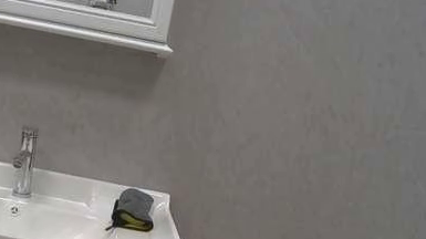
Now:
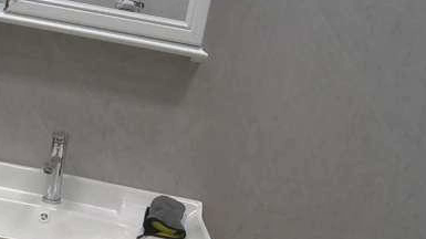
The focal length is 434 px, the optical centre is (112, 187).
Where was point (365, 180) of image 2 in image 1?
[324, 172]
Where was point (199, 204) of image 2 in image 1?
[167, 196]
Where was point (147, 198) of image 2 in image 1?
[116, 191]
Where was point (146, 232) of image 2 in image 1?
[115, 224]
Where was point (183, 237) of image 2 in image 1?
[150, 228]
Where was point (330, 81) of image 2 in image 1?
[290, 77]
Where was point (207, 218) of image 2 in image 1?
[173, 209]
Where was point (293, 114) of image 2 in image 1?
[256, 108]
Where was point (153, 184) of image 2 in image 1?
[120, 177]
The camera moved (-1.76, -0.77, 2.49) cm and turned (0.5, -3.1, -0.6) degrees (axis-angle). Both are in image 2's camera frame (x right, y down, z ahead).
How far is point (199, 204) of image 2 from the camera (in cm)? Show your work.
Match in image 1: (167, 196)
Lens distortion: small
Corrected for the turn = (167, 196) rotated by (-0.5, 3.1, 0.6) degrees = (191, 201)
Disparity in x = 191 - 199 = -8 px, too small to triangulate
Depth by eye ≈ 117.6 cm
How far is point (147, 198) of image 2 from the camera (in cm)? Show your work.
Match in image 1: (116, 191)
Lens distortion: small
Corrected for the turn = (116, 191) rotated by (-0.5, 3.1, 0.6) degrees = (139, 195)
Disparity in x = 139 - 147 = -8 px, too small to triangulate
Depth by eye ≈ 118.3 cm
